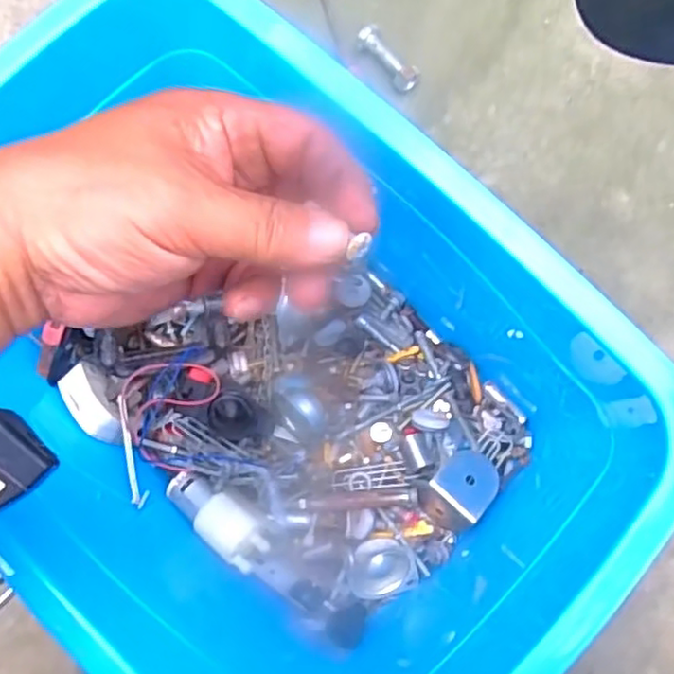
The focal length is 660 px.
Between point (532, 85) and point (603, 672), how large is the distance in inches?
17.84

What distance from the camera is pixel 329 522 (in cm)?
47.6

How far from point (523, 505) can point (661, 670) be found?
15.1 centimetres

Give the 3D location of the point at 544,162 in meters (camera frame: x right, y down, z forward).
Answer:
(0.166, -0.139, 0.525)

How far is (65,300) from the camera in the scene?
235 millimetres

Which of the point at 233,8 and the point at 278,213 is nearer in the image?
the point at 278,213

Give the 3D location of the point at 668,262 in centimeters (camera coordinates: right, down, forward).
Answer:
(25.5, -5.7, 50.7)

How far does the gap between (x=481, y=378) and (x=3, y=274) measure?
1.148 ft

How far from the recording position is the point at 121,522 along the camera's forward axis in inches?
17.51

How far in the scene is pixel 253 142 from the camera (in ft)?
0.78

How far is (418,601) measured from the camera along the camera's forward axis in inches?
18.62

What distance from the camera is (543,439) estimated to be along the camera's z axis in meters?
0.48

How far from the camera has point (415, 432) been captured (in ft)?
1.59

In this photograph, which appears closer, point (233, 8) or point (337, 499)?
point (233, 8)

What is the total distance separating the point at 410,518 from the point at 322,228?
0.30 m

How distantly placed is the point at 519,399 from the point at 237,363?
0.688 feet

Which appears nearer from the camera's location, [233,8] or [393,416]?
[233,8]

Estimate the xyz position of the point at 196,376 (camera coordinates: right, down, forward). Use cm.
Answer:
(-9.8, 2.7, 46.1)

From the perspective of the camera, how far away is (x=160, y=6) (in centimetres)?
34.8

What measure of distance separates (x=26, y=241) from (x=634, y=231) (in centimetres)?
45.0

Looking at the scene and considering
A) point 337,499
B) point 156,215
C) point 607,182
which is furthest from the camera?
point 607,182

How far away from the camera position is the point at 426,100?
21.21 inches

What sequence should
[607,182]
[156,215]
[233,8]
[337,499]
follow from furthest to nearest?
[607,182], [337,499], [233,8], [156,215]
